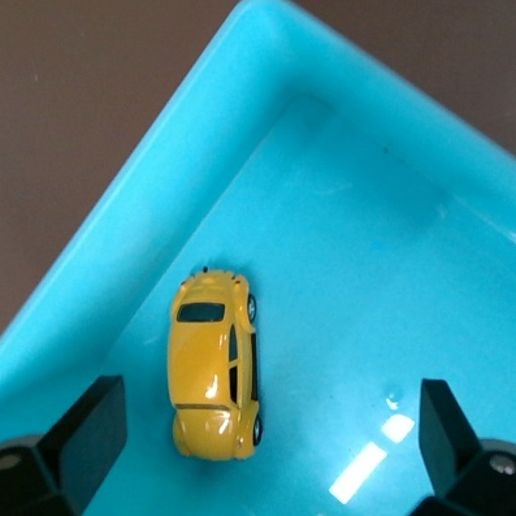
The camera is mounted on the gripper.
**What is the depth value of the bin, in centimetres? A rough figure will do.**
23

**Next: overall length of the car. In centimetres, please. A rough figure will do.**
11

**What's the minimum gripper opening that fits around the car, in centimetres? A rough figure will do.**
5

